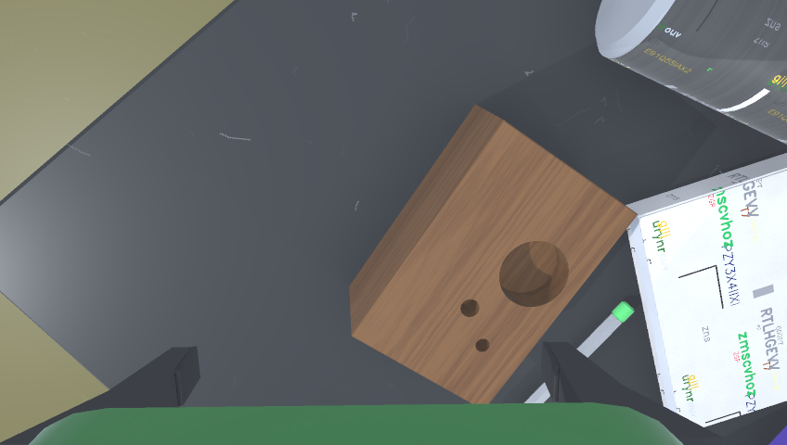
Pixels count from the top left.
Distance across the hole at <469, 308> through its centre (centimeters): 0.9
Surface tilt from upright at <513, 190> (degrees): 90
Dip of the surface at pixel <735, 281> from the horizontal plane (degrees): 0
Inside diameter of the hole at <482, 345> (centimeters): 0.7
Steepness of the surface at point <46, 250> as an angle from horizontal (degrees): 0
